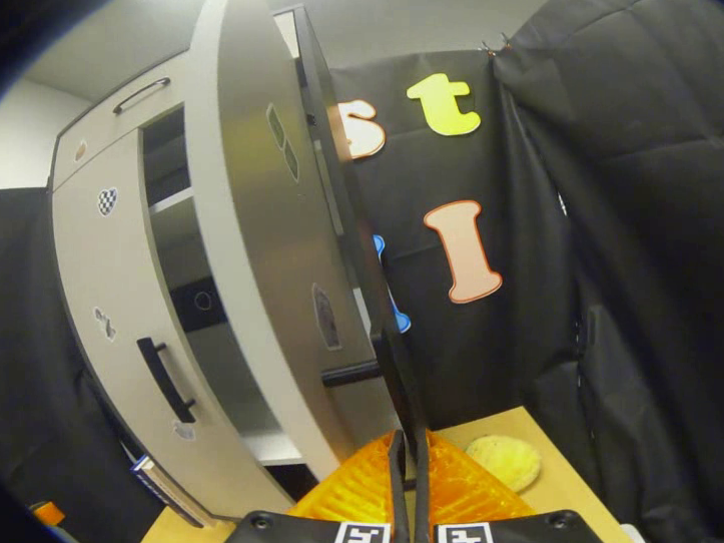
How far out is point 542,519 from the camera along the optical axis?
1.95 inches

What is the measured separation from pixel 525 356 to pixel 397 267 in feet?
1.658

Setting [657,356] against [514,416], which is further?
[514,416]

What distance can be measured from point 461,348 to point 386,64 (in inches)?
40.89

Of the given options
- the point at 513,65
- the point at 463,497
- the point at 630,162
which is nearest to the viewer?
the point at 463,497

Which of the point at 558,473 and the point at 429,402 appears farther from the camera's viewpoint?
the point at 429,402

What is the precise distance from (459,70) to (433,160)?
424 millimetres

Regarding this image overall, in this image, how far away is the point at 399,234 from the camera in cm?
83.2

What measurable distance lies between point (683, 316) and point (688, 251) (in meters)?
0.160

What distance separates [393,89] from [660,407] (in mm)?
1257

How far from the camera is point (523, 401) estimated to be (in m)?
0.886

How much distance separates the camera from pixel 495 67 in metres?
0.824

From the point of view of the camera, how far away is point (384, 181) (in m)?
0.833

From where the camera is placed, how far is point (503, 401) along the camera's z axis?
0.877 m

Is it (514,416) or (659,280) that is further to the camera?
(514,416)

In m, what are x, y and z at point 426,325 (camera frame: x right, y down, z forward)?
(0.171, 0.163, 0.843)

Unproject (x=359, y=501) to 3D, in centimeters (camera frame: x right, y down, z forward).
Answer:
(-0.4, 8.1, 7.7)

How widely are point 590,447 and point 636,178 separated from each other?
93.2 centimetres

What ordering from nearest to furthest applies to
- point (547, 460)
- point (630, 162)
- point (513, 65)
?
point (630, 162) < point (547, 460) < point (513, 65)

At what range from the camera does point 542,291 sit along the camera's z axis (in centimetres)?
81.9

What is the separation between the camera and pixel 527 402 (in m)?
0.885

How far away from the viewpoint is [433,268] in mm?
835

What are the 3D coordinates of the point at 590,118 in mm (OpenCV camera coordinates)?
(485, -411, 516)
